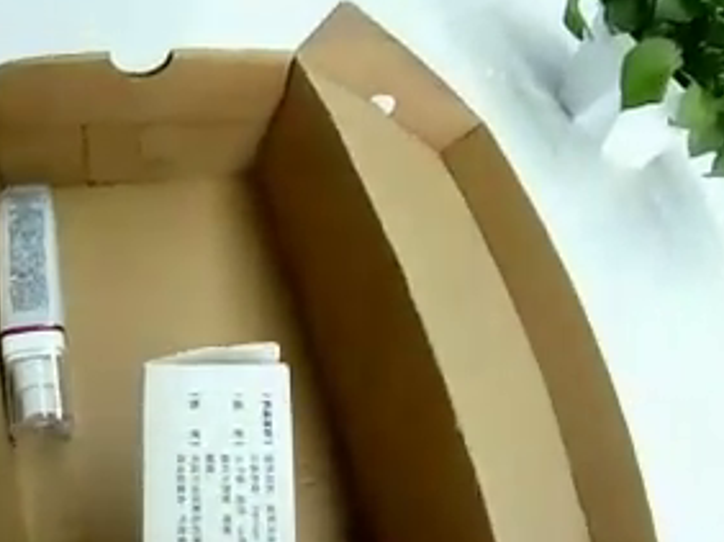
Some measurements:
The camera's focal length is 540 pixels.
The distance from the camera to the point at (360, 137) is 24.9 cm.
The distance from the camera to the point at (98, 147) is 24.8 cm.
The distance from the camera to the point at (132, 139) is 25.3 cm.
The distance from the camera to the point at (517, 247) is 33.0 cm.
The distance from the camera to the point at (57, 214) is 25.1 cm.
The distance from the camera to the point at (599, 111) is 51.8 cm.
